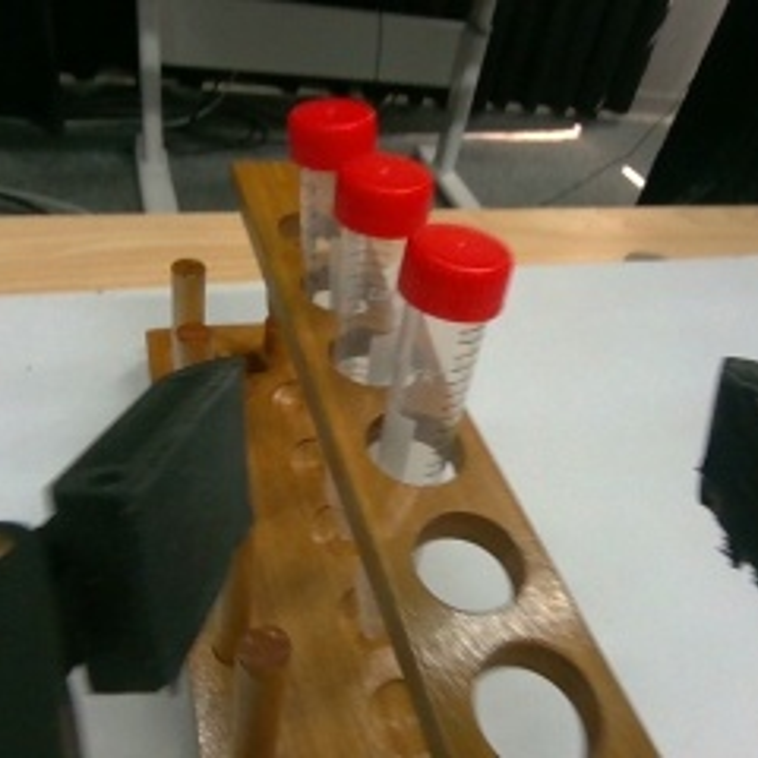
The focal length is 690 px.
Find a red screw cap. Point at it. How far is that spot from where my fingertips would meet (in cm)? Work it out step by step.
Where the fingertips would meet: at (472, 425), depth ~ 11.4 cm
Red screw cap: at (456, 263), depth ~ 12.2 cm
Ahead = object depth - fingertip depth = 12.2 - 11.4 = 0.8 cm
Right of the fingertips ~ -0.2 cm
Down from the fingertips ~ -2.8 cm
Total distance = sqrt(ahead**2 + right**2 + down**2) = sqrt(0.8**2 + (-0.2)**2 + (-2.8)**2) = 2.9 cm
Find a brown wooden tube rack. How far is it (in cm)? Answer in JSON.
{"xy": [377, 702], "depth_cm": 17.9}
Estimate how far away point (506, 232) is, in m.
0.46
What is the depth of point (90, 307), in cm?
29.1
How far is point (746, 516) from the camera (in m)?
0.09
